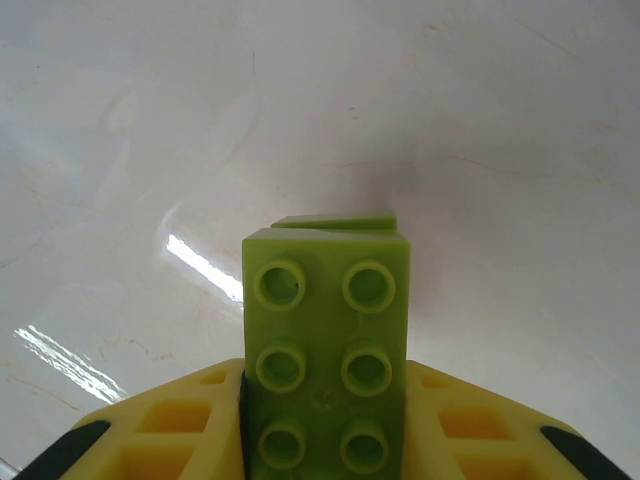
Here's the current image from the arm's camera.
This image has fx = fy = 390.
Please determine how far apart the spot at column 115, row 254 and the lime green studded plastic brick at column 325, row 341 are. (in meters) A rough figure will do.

I'd say 0.13 meters.

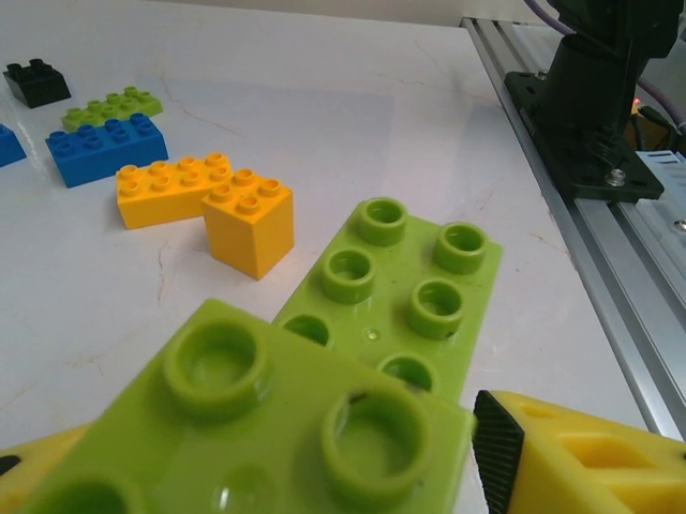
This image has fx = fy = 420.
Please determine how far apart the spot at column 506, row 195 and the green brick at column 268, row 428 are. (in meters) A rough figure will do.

I'd say 0.26 meters.

